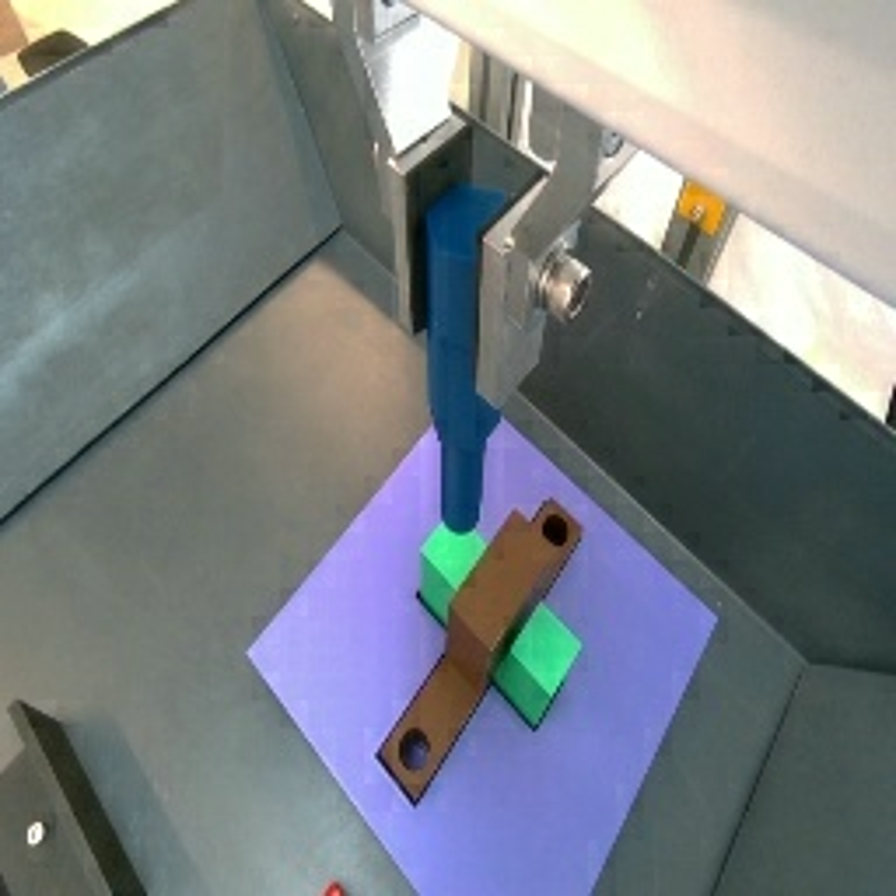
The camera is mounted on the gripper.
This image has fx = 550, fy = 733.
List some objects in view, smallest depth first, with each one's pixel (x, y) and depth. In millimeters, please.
brown bracket: [523, 561], 309 mm
green block: [537, 663], 310 mm
purple square board: [512, 810], 328 mm
black metal bracket: [57, 838], 359 mm

